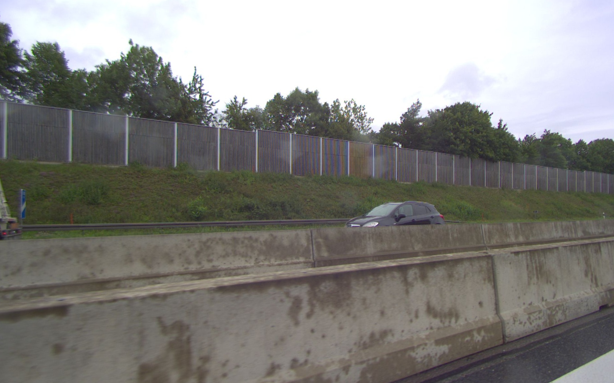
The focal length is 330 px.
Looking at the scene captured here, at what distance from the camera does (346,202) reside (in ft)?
108

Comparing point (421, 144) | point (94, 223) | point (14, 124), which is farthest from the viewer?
point (421, 144)

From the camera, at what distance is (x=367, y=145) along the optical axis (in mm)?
43038

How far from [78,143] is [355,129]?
2872 cm

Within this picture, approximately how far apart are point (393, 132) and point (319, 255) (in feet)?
142

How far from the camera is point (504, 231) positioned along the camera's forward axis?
35.0 feet

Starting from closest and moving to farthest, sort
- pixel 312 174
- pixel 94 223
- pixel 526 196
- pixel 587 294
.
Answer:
pixel 587 294 < pixel 94 223 < pixel 312 174 < pixel 526 196

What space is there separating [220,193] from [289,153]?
11.1 meters

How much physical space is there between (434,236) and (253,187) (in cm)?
2387

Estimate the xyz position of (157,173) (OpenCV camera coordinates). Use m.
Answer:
(-12.73, -1.43, 28.64)

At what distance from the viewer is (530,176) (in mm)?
62198

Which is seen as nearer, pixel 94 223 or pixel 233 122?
pixel 94 223

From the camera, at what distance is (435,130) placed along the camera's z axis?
2012 inches

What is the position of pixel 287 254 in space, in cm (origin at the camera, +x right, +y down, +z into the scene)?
(-40, 125, 681)

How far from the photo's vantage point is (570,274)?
437 centimetres

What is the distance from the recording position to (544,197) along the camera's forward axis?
57.2 meters

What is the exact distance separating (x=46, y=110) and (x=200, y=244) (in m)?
29.0

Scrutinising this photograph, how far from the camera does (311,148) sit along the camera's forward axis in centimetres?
3882

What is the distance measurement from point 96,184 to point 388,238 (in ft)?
77.6

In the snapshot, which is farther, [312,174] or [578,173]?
[578,173]

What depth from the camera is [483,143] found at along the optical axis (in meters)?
55.5

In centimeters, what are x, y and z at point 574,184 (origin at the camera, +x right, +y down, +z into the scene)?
(5814, -147, 7101)

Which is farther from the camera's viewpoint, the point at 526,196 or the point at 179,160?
the point at 526,196
